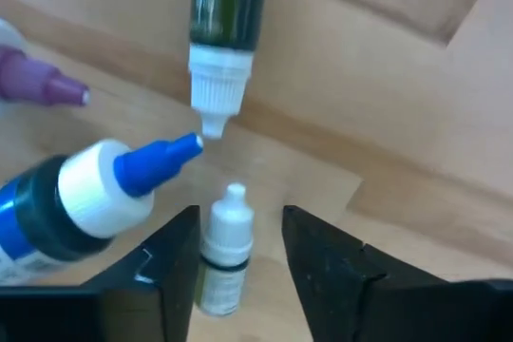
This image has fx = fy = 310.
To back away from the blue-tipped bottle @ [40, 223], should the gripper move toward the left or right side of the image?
right
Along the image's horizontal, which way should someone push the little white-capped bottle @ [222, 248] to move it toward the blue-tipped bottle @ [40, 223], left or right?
left
